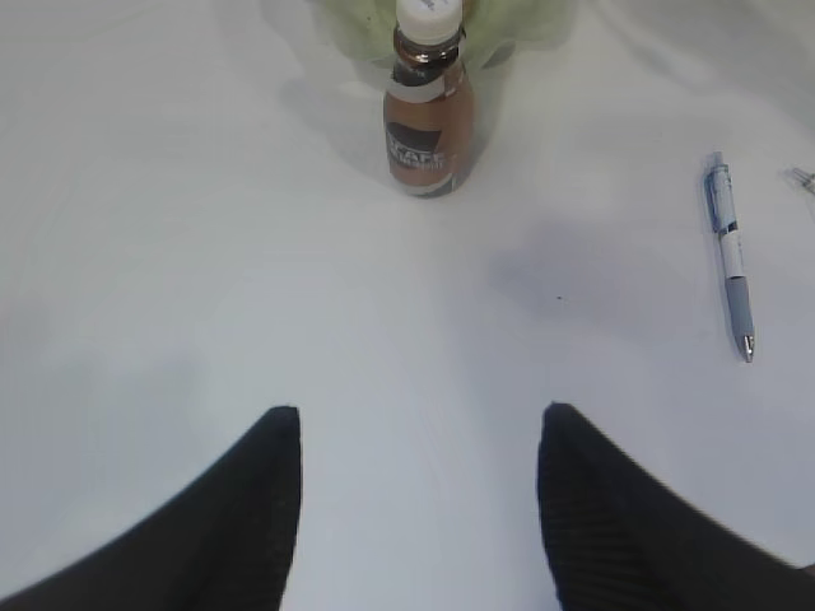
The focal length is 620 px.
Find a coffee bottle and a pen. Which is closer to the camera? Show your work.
Coffee bottle: pixel (428, 98), depth ≈ 34.5 cm
Pen: pixel (720, 187), depth ≈ 43.4 cm
Compare the depths: 34.5 < 43.4
Closer to the camera: coffee bottle
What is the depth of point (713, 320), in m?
0.41
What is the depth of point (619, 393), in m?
0.40
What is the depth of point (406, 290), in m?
0.43
